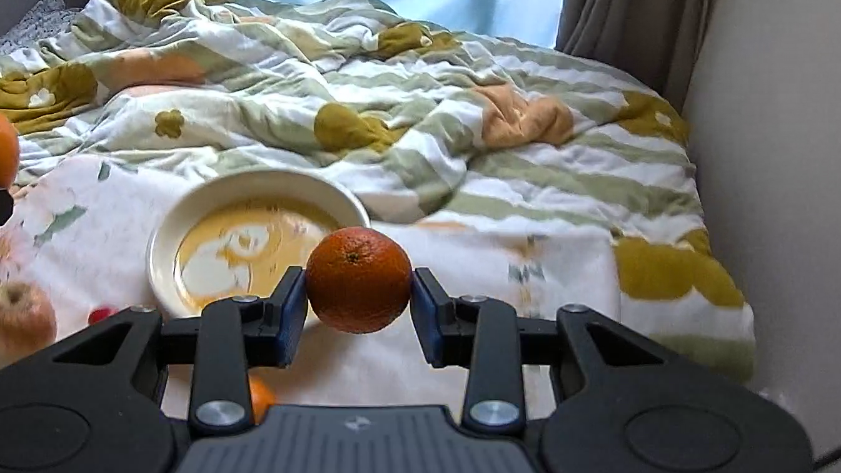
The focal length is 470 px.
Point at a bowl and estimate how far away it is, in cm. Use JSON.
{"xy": [232, 253], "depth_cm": 41.1}
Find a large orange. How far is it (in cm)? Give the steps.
Pixel: (357, 269)
Opposite edges: (358, 227), (358, 333)
Apparent span = 333 - 227 = 106 px
True span ~ 3.2 cm
Depth = focal length * true span / apparent span = 470 * 3.2 / 106 = 14.2 cm
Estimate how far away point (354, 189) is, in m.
0.671
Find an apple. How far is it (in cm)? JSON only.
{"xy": [17, 312], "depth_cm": 28.3}
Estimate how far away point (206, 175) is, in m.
0.781
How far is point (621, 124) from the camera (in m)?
0.907
